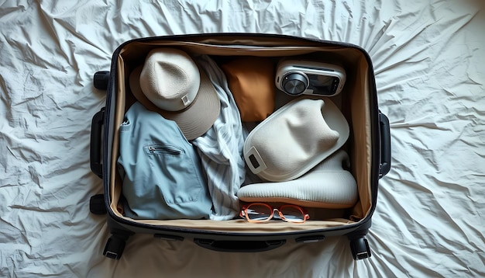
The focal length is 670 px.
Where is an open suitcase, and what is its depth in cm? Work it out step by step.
Position in the image: (239, 231)
Edges: (92, 152), (390, 143)
Size in the image = sqrt((390 - 92)^2 + (152 - 143)^2) = 298 px
Actual size: about 58.3 cm
Depth = focal length * actual size / size in the image = 670 * 58.3 / 298 = 131.1 cm
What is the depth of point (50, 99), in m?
1.422
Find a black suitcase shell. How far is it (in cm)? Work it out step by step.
Position in the image: (215, 236)
Edges: (92, 161), (390, 166)
Size in the image = sqrt((390 - 92)^2 + (166 - 161)^2) = 298 px
Actual size: about 57.9 cm
Depth = focal length * actual size / size in the image = 670 * 57.9 / 298 = 130.2 cm
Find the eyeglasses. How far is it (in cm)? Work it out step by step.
Position in the image: (269, 213)
Edges: (240, 212), (309, 216)
Size in the image = sqrt((309 - 240)^2 + (216 - 212)^2) = 69 px
Actual size: about 14.0 cm
Depth = focal length * actual size / size in the image = 670 * 14.0 / 69 = 135.9 cm
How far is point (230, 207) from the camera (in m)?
1.379
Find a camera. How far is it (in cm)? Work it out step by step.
Position in the image: (309, 78)
Edges: (276, 75), (345, 80)
Size in the image = sqrt((345 - 276)^2 + (80 - 75)^2) = 69 px
Actual size: about 14.0 cm
Depth = focal length * actual size / size in the image = 670 * 14.0 / 69 = 135.9 cm
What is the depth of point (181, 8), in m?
1.440
